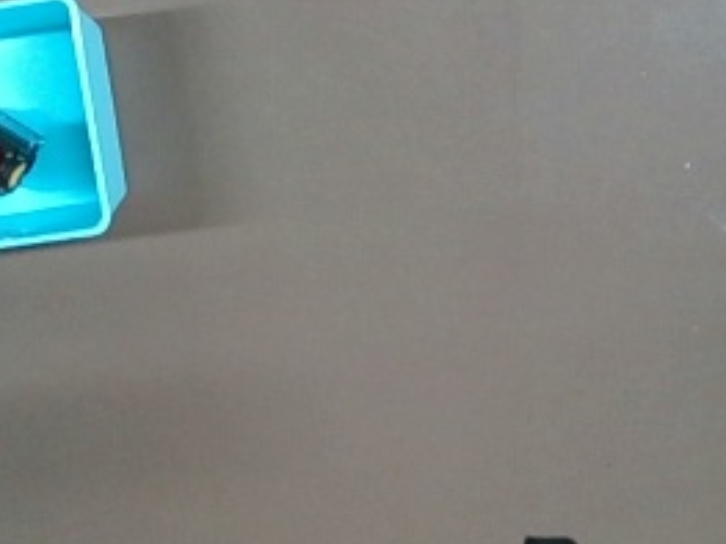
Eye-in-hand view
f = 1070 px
Q1. Range to the surface at (233, 75) (cm)?
A1. 52.7 cm

Q2. What distance separates the surface at (652, 59) from the surface at (100, 247) (cm)?
A2. 29.2 cm

Q3. I'd like to know the distance between the surface at (78, 360) and the surface at (603, 404). Give it in cm.
A3. 27.0 cm

Q4. Estimate depth: the surface at (78, 360). Give it in cm.
A4. 55.3 cm

